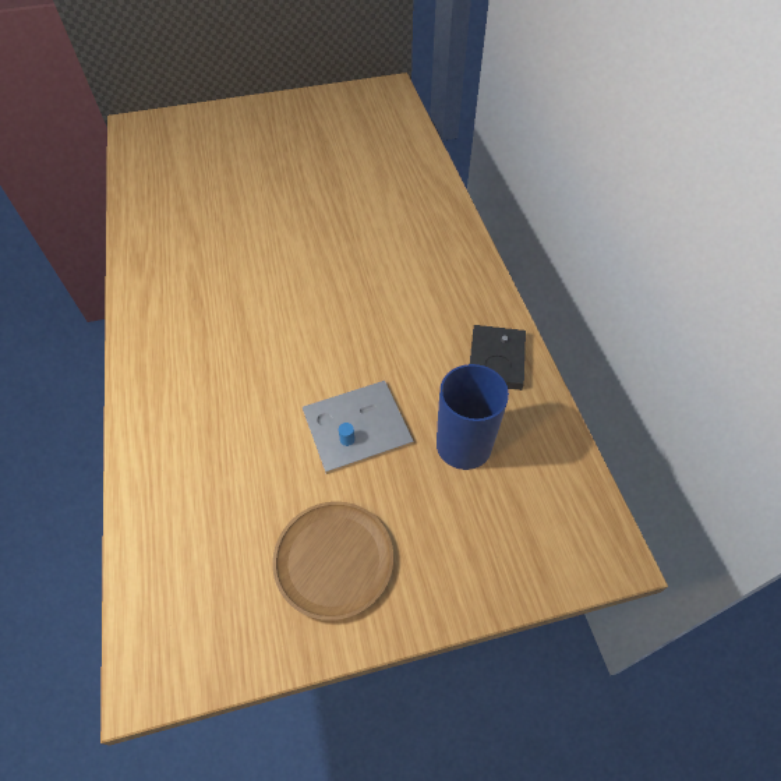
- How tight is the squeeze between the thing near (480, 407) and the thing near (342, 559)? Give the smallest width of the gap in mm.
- 126 millimeters
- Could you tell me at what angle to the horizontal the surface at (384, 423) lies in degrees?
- 0°
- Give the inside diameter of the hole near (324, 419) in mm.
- 22 millimeters
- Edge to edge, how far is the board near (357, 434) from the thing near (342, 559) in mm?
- 46 millimeters
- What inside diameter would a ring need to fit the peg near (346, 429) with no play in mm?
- 21 millimeters
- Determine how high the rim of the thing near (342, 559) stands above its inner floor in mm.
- 9 millimeters
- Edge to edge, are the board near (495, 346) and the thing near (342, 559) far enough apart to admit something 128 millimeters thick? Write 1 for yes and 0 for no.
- 1
